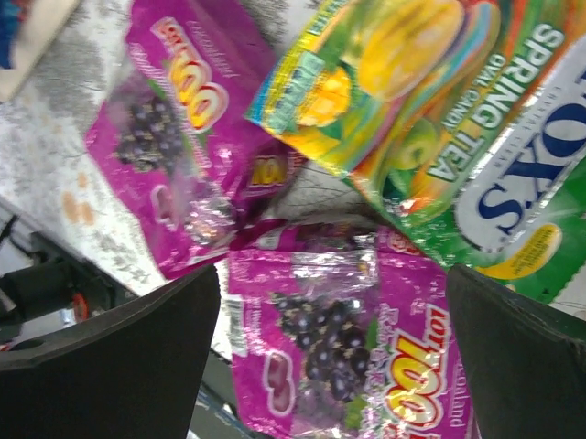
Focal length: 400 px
fingertip approach offset of the magenta bag at x=197, y=168 = 4 inches.
sideways alignment to the magenta bag at x=197, y=168 = Left: 3 inches.
